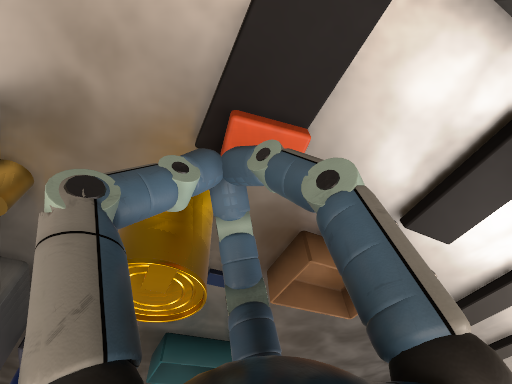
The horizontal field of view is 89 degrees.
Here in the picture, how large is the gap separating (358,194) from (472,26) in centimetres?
14.9

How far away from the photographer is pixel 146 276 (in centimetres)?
13.7

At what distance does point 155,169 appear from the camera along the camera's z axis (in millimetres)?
92

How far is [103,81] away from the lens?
14.9 centimetres

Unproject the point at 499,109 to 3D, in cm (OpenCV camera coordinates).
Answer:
(16.3, -5.5, 17.6)

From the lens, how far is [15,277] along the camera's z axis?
8.92 inches

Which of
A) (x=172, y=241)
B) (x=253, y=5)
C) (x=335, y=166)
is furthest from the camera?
(x=172, y=241)

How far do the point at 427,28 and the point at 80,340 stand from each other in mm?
196

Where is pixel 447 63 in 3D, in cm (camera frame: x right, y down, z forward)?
(11.3, -7.6, 15.5)

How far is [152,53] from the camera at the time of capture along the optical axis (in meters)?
0.142

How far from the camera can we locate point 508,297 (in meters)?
0.318

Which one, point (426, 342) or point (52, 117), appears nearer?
point (426, 342)

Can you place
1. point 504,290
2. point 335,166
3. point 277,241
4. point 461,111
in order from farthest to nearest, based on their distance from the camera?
point 504,290
point 277,241
point 461,111
point 335,166

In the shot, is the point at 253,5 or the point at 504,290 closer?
the point at 253,5

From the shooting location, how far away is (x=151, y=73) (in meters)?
0.148

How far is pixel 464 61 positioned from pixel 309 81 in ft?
0.314

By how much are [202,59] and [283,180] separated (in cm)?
9.6

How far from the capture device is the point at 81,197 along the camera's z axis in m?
0.068

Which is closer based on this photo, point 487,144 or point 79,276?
point 79,276

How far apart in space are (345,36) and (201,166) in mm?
99

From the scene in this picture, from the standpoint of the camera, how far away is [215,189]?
122 millimetres

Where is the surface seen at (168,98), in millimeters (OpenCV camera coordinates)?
(-53, -56, 157)

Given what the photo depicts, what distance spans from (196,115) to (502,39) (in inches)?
7.18
